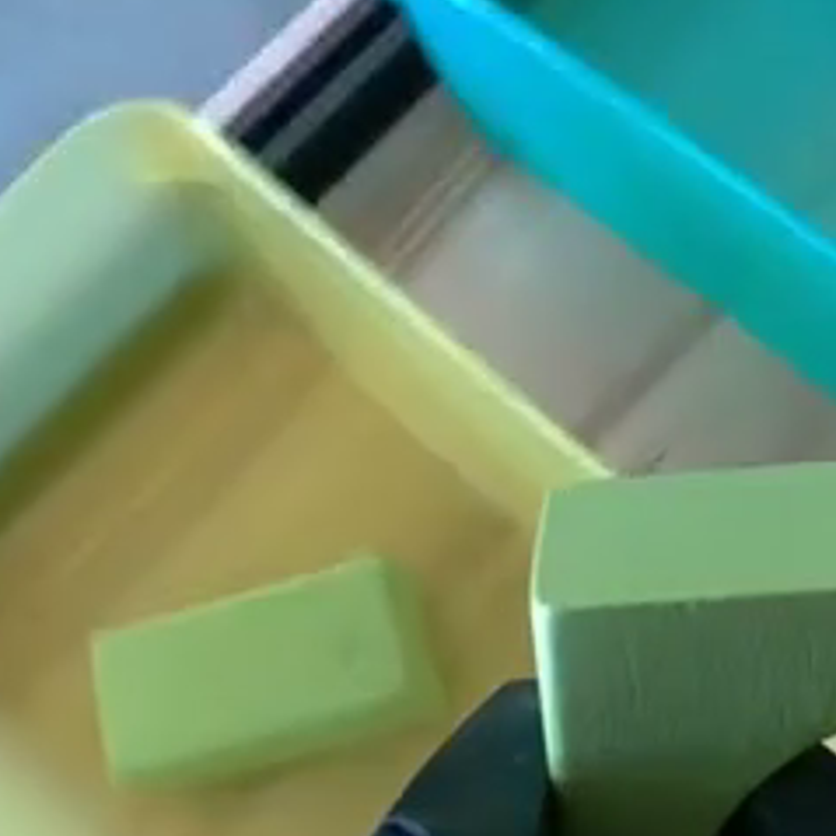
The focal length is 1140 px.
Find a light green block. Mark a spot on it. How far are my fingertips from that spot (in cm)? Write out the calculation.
Where the fingertips would meet: pixel (627, 739), depth ≈ 11.0 cm
Light green block: pixel (285, 673), depth ≈ 21.2 cm
Forward = object depth - fingertip depth = 21.2 - 11.0 = 10.2 cm
Right of the fingertips ≈ -5.4 cm
Down from the fingertips ≈ 0.6 cm
Straight-line distance = √(forward² + right² + down²) = √(10.2² + (-5.4)² + 0.6²) = 11.6 cm
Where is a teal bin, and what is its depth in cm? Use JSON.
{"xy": [830, 89], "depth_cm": 26.3}
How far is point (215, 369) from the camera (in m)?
0.264
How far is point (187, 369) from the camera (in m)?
0.264
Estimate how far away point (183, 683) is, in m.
0.214
